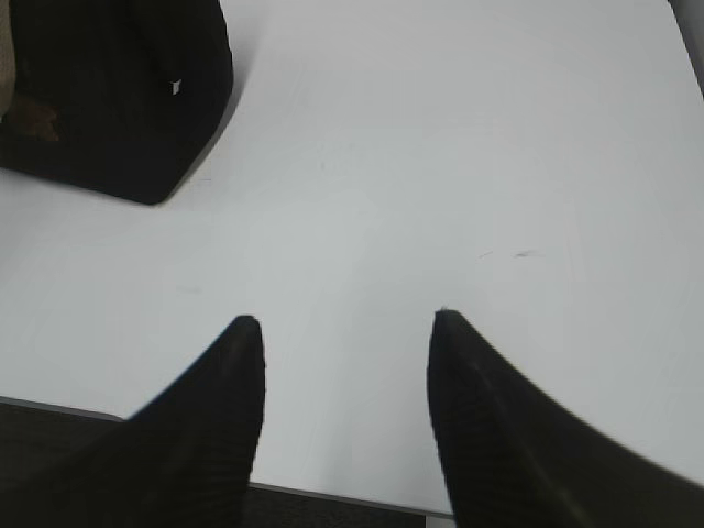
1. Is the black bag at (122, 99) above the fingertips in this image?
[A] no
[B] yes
B
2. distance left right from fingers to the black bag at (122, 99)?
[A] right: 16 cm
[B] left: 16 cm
B
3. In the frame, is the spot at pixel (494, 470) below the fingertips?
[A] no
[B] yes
B
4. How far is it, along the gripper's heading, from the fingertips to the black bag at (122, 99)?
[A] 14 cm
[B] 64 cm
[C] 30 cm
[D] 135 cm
C
